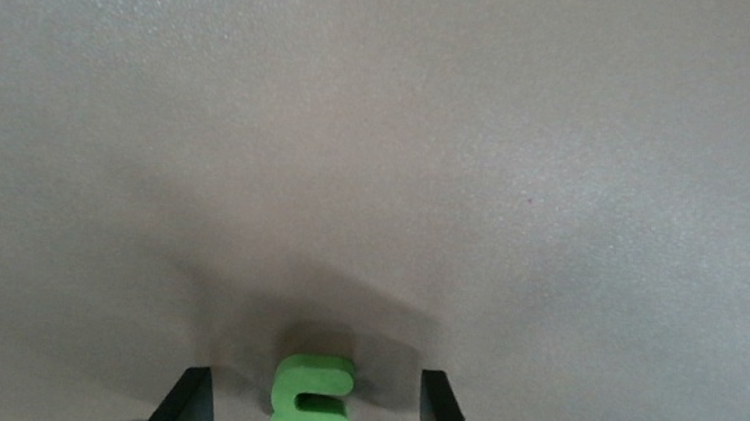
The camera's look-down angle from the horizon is 79 deg.
